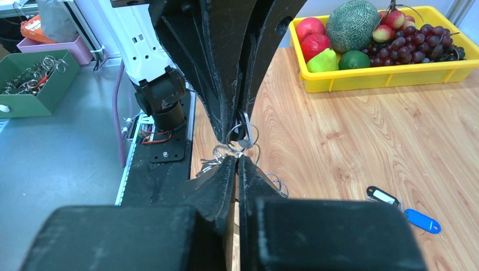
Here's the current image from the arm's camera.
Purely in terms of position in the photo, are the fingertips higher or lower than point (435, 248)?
higher
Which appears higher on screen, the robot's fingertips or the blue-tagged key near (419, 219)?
the robot's fingertips
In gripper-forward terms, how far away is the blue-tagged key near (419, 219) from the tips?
about 5.1 centimeters
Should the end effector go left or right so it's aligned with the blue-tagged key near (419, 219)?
right
